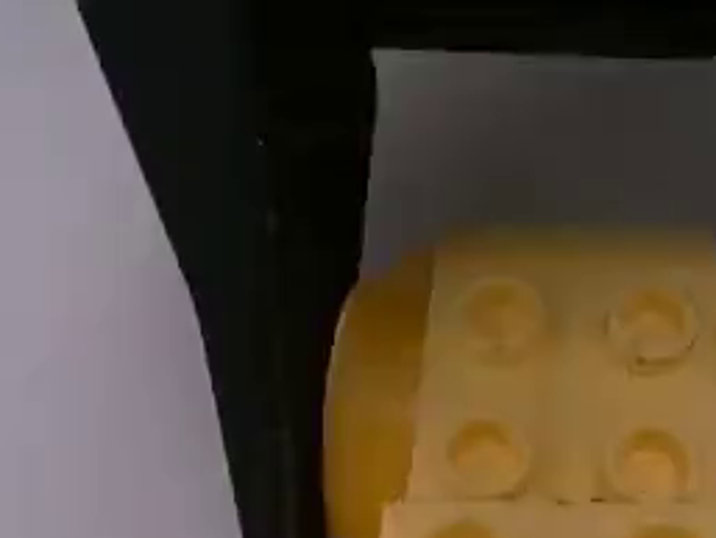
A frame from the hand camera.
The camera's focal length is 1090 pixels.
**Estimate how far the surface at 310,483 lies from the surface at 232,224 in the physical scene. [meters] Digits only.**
0.031

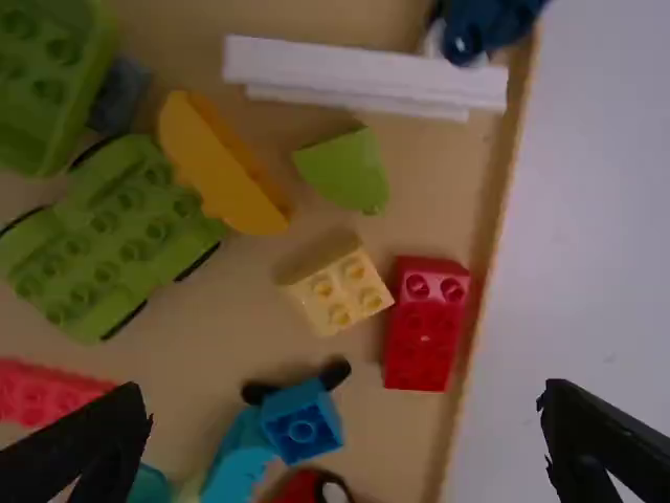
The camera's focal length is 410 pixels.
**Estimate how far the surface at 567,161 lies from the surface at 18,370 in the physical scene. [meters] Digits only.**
0.298

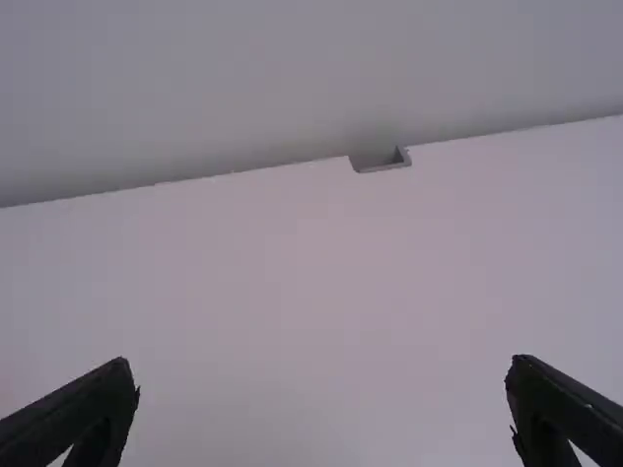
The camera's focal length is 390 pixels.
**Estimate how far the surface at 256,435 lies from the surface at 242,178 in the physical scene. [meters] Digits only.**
0.255

